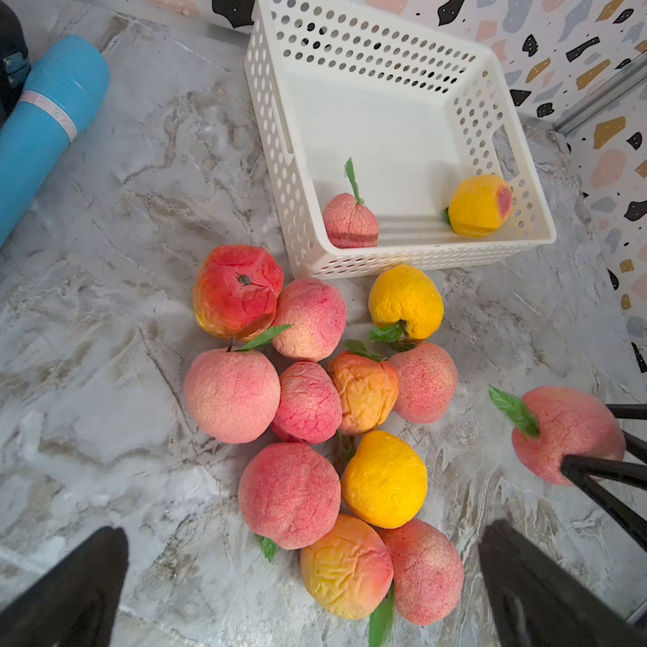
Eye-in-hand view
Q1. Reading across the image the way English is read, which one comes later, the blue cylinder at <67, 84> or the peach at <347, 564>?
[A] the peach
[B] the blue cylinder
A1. A

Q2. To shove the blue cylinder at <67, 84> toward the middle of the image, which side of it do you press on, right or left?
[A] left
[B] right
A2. A

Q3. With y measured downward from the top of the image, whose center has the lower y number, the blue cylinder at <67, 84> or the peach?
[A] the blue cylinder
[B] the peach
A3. A

